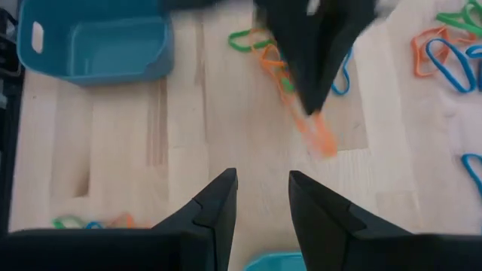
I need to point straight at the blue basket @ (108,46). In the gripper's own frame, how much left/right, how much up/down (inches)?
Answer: 7.2 in left / 2.2 in up
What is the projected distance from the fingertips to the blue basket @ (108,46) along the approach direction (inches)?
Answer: around 9.2 in
